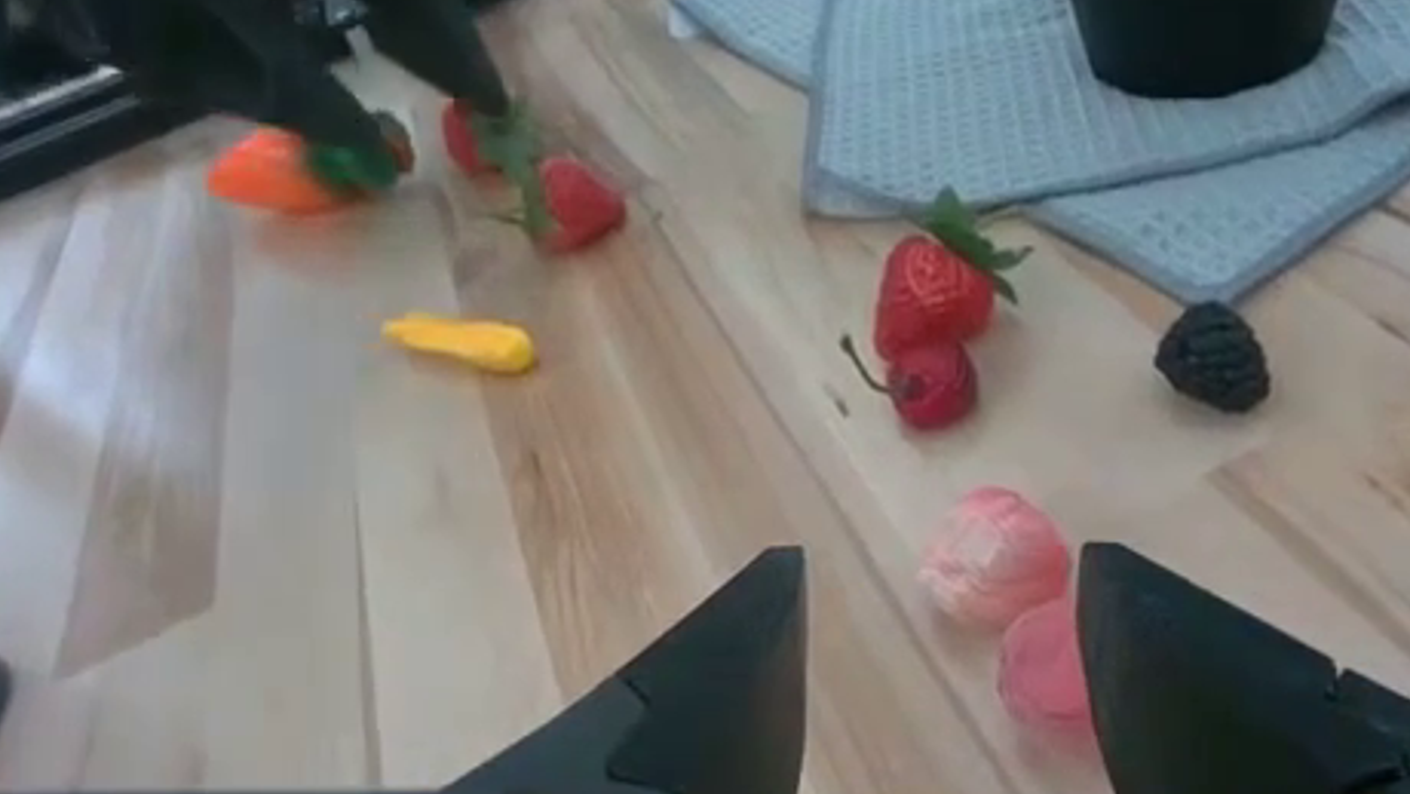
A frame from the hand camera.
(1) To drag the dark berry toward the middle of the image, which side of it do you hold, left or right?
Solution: left
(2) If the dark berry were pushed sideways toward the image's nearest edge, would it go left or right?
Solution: right
